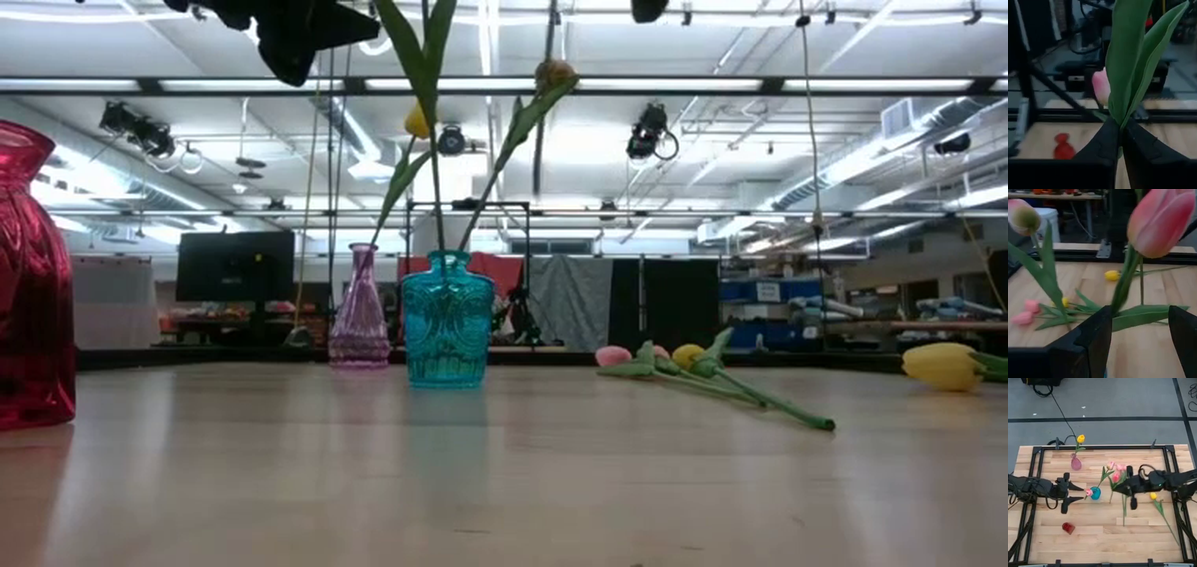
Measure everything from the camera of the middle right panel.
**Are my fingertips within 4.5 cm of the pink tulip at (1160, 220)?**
no

